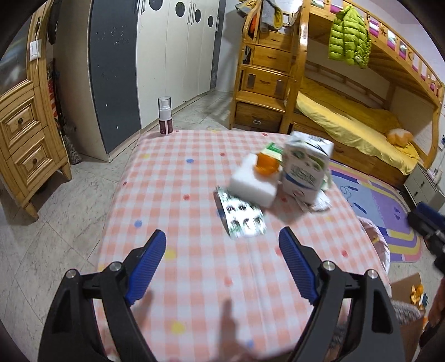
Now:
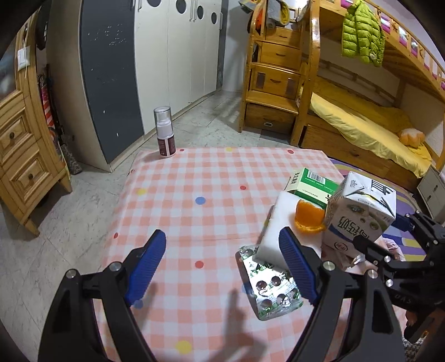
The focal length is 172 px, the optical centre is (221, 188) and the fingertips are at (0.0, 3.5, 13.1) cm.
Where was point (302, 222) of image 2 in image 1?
[260, 167]
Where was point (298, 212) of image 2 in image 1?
[258, 161]
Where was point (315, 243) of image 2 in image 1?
[271, 182]
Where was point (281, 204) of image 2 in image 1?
[247, 160]
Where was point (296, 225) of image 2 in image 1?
[256, 169]
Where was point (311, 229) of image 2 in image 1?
[266, 170]
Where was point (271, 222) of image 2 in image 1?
[238, 168]
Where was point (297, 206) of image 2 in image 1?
[257, 157]
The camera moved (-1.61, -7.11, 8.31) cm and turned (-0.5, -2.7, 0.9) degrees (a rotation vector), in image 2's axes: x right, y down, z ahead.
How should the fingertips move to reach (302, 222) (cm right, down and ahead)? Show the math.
In image 1: (260, 167)
Lens distortion: too large to triangulate
Depth by eye ≈ 16.6 cm
Right of the camera ≈ 8.6 cm
Down from the camera ≈ 3.7 cm
From the fingertips = (right, down, depth) − fingertips = (8.6, 3.7, 16.6) − (0.0, 3.5, 13.1) = (8.6, 0.2, 3.5) cm
Would closing now pinch that exact spot? no
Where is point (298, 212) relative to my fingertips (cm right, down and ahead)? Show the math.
In image 1: (258, 161)
Lens distortion: small
With the camera's turn undone = (258, 161) rotated by (0.5, 2.7, -0.9) degrees = (266, 158)
Parallax in y = 158 − 212 = -54 px
Pixels from centre = 158 − 188 = -30 px
Depth = (focal length × move down − pixels from centre × move ahead) ÷ parallax = (172 × (-7.11) − (-30) × 8.31) ÷ (-54) = (-1222.92 − (-249.3)) ÷ (-54) = -973.62 ÷ (-54) = 18.0 cm
Right of the camera ≈ 8.7 cm
Down from the camera ≈ 2.8 cm
From the fingertips = (right, down, depth) − fingertips = (8.7, 2.8, 18.0) − (0.0, 3.5, 13.1) = (8.7, -0.7, 4.9) cm
Would closing now pinch that exact spot? no
